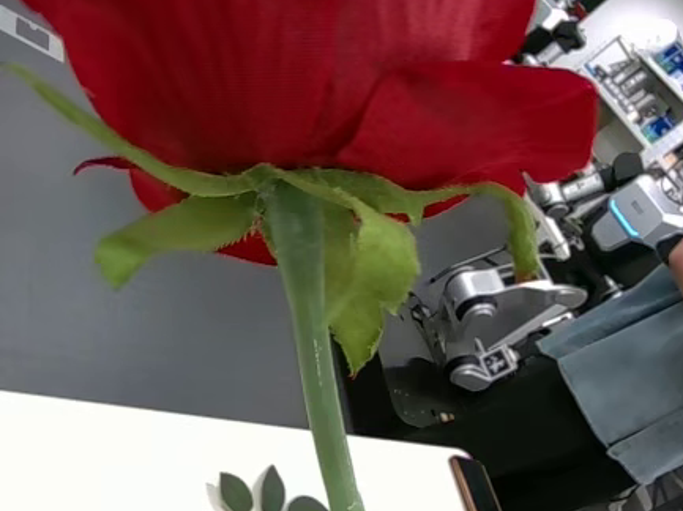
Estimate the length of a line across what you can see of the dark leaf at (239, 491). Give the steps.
Actual span ≈ 2.7 cm
Edge pixels: (223, 500), (249, 487)
Span in pixels = √((249 − 223)² + (500 − 487)²) = 29 px
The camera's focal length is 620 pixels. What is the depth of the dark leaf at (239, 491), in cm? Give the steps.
Depth = focal length × actual span ÷ span in pixels = 620 × 2.7 ÷ 29 = 57.7 cm
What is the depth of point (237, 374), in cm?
185.0
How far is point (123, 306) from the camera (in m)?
1.68
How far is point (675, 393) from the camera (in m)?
1.06
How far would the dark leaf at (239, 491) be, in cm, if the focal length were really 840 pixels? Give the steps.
Depth = focal length × actual span ÷ span in pixels = 840 × 2.7 ÷ 29 = 78.2 cm
